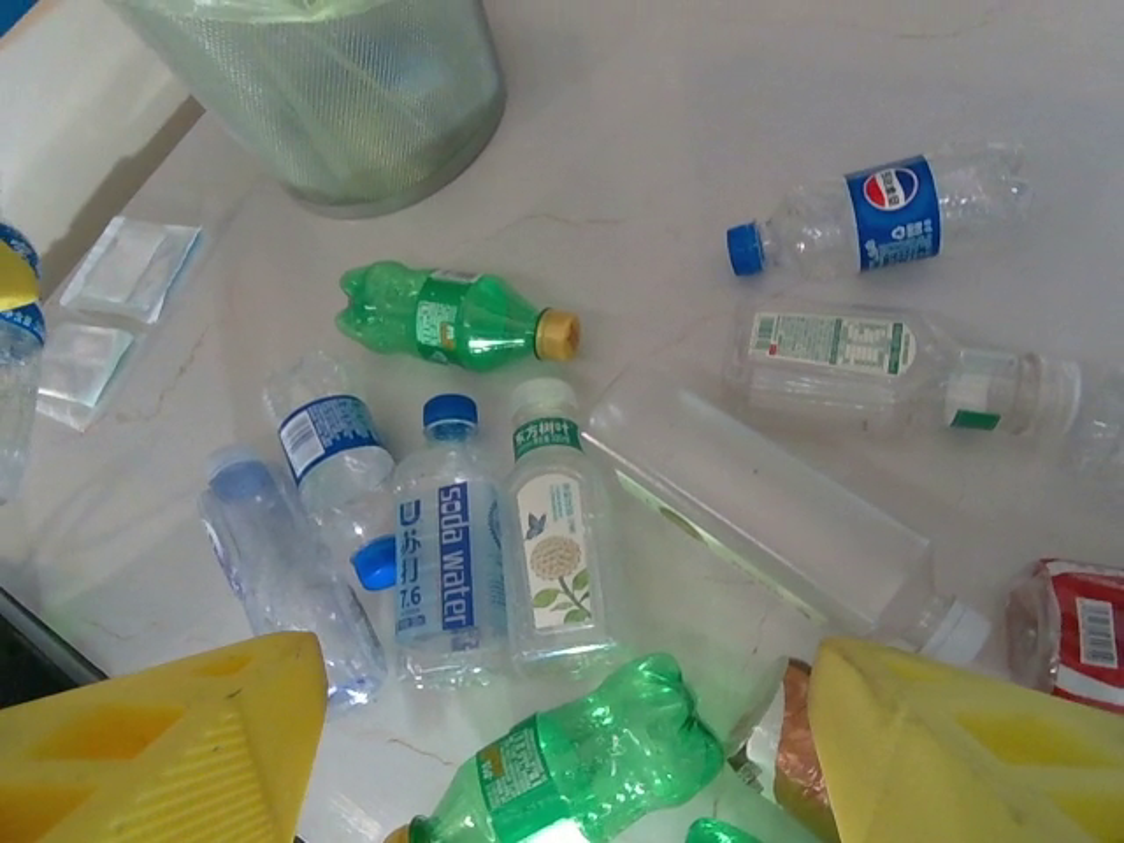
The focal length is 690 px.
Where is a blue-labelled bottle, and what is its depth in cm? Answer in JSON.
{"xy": [450, 615], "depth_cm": 33.1}
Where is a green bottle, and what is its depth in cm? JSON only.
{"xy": [466, 320], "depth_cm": 40.8}
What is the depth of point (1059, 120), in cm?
42.9
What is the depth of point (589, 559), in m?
0.325
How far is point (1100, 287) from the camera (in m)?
0.377
